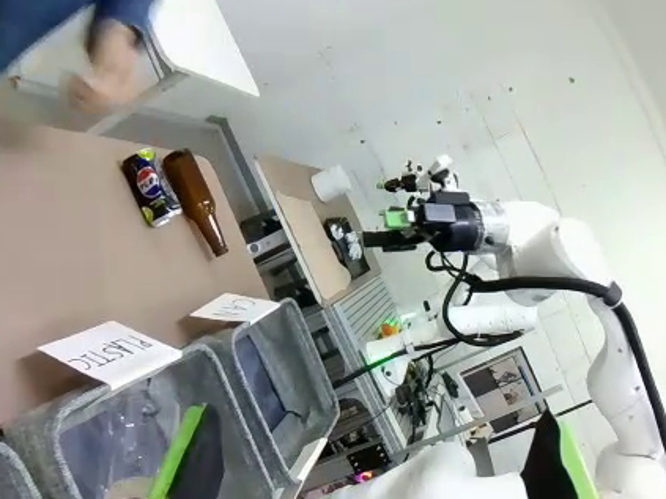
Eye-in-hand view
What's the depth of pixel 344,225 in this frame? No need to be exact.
8ft

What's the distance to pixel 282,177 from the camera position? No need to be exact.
7ft

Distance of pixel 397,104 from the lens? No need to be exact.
11ft

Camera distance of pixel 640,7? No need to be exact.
8ft

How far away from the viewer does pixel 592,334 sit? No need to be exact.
10ft

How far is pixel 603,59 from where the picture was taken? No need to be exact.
10ft

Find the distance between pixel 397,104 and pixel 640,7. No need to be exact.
5ft

